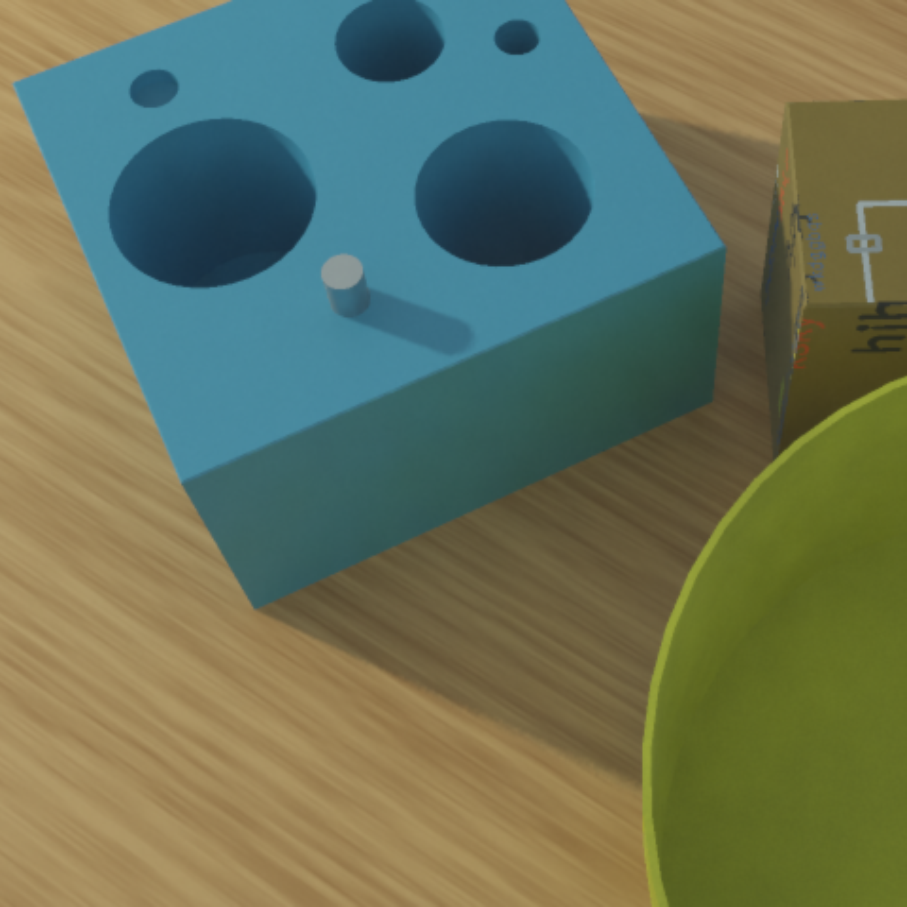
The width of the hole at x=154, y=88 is 1.3 centimetres.
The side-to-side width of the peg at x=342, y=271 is 1.0 centimetres.
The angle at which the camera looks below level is 62 deg.
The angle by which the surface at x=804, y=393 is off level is 90 deg.
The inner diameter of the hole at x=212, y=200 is 5.2 centimetres.
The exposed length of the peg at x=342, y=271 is 1.2 centimetres.
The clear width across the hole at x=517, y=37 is 1.2 centimetres.
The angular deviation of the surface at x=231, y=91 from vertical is 90 deg.
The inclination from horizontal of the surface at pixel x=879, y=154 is 0 deg.
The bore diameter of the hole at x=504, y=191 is 4.5 centimetres.
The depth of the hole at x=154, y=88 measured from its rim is 0.5 centimetres.
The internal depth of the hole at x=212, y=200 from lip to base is 6.0 centimetres.
